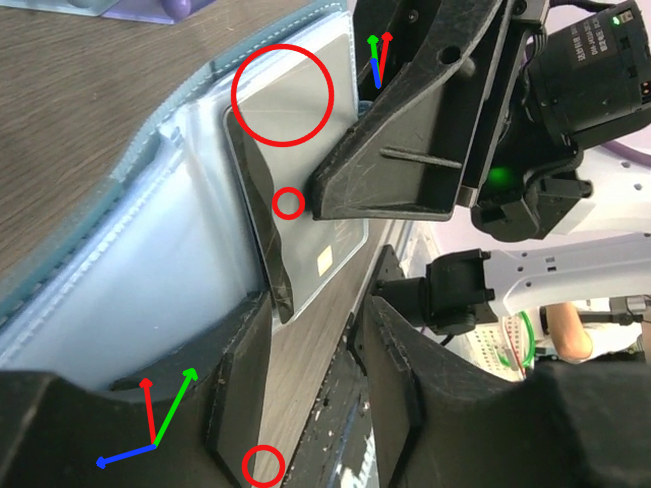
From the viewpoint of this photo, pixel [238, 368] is 9.0 centimetres away.
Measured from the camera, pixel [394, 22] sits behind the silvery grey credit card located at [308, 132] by 4.9 centimetres.
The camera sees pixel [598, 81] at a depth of 22.0 centimetres.
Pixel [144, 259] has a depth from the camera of 9.4 centimetres.
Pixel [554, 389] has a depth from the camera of 3.4 centimetres.
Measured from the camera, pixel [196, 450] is 6.2 centimetres away.
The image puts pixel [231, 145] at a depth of 10.5 centimetres.
